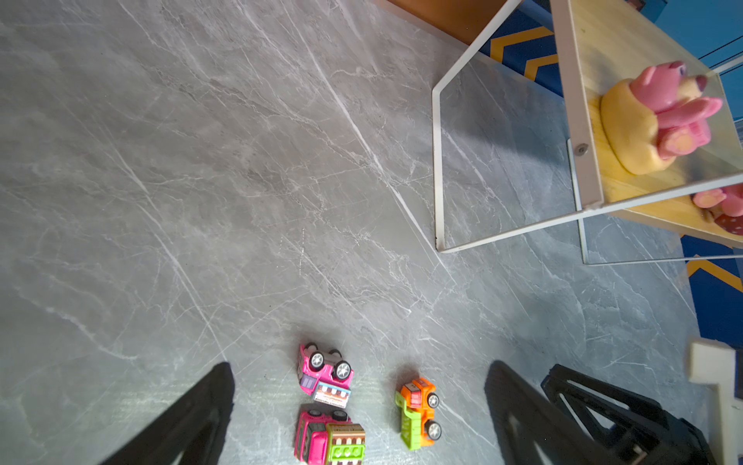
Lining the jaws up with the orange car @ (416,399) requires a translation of five centimetres right and fifteen centimetres down.
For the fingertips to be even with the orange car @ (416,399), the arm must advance eight centimetres.
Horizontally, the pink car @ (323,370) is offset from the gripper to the left.
